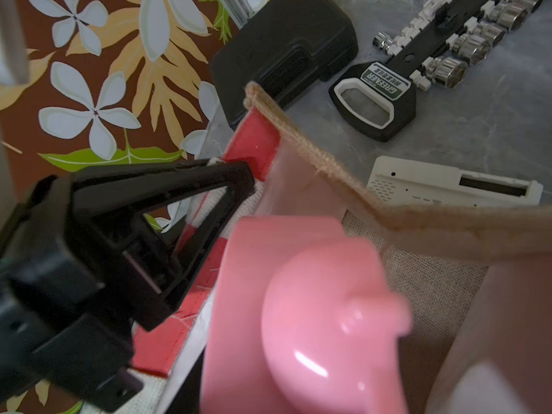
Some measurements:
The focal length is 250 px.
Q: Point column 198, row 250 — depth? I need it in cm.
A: 12.9 centimetres
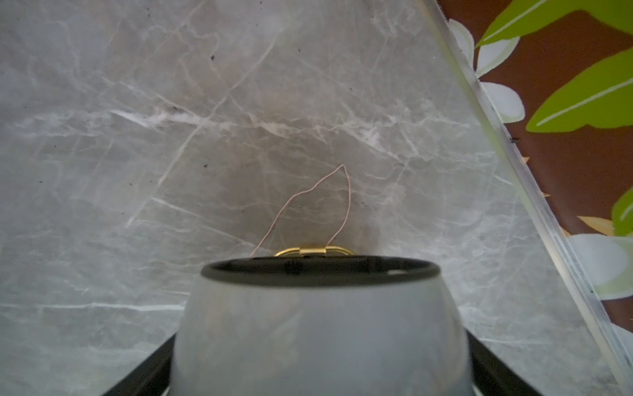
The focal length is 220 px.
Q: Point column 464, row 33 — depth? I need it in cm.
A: 19.8 centimetres
